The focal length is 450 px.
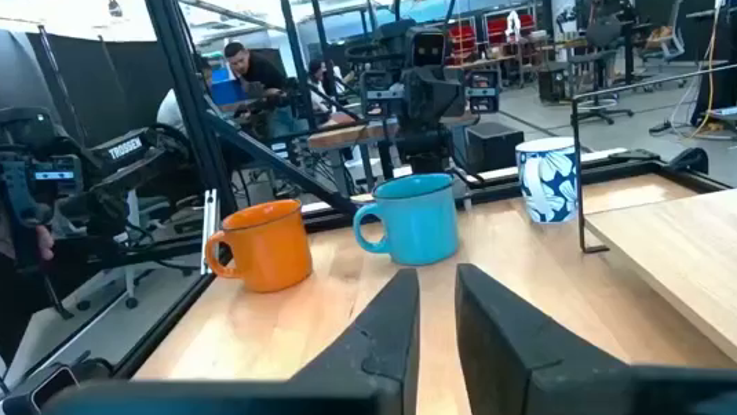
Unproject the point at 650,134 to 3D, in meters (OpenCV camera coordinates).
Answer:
(2.386, -0.617, 3.671)

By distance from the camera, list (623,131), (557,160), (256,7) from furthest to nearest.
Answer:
1. (256,7)
2. (623,131)
3. (557,160)

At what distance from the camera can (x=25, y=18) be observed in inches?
100.19

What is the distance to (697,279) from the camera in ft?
1.144

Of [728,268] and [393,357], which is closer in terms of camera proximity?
[393,357]

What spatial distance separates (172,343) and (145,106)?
3335 millimetres

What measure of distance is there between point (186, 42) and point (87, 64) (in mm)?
2729

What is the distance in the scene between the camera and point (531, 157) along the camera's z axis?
0.590 m

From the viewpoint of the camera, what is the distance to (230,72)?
3.233 metres

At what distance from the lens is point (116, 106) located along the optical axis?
10.154 feet

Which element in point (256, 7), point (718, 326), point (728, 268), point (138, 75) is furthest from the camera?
point (256, 7)

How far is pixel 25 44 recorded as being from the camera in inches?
98.76

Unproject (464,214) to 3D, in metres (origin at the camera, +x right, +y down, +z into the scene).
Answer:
(0.159, 0.011, 0.729)

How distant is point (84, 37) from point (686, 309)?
3503 mm

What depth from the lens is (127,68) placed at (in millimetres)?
3285

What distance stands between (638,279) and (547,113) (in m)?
4.718

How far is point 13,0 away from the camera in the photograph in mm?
2493

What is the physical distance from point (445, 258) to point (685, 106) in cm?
470.4

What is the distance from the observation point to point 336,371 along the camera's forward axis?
0.201ft

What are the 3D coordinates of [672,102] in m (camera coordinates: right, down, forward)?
(3.059, -1.053, 4.358)

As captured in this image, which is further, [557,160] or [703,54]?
[703,54]

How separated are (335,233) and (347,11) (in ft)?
11.576
